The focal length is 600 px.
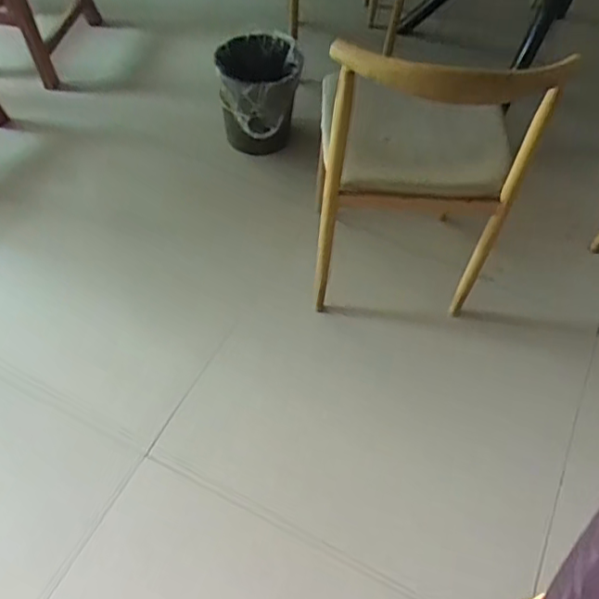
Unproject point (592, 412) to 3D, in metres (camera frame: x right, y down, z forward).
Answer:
(0.704, 0.270, 1.445)

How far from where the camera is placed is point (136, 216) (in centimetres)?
180.9

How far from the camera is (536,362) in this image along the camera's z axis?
1478mm

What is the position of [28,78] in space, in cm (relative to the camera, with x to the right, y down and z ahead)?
(-73.2, -59.6, 162.4)

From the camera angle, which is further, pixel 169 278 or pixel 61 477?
pixel 169 278

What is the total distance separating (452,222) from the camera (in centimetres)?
155.7

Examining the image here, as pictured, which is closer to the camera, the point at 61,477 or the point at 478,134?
the point at 478,134

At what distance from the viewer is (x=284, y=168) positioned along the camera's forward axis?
1.650 m

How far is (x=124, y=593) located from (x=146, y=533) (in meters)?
0.108

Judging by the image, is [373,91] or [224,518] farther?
[224,518]

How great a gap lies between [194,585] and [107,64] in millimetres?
1351

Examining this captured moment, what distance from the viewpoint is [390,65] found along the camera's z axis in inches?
34.03

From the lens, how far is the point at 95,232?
72.51 inches

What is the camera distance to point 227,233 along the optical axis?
1829 mm

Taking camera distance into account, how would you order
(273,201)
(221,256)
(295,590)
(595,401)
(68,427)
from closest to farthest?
(295,590), (68,427), (595,401), (273,201), (221,256)

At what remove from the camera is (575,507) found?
1311 millimetres

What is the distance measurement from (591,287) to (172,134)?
1.147 metres

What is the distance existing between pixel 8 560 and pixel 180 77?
127.4cm

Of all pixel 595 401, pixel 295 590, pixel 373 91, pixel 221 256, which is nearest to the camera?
pixel 373 91

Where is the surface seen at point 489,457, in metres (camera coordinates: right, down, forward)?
(0.451, 0.376, 1.433)

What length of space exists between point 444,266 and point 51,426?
3.404 ft

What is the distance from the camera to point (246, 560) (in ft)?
3.655

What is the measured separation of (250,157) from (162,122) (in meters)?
0.248
